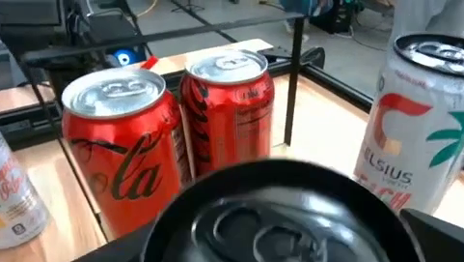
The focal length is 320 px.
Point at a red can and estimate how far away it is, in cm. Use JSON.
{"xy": [122, 115], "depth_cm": 15.8}
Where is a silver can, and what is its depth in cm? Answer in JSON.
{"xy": [443, 76], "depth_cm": 13.4}
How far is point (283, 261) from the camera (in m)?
0.075
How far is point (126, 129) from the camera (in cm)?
16.0
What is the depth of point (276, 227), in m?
0.080
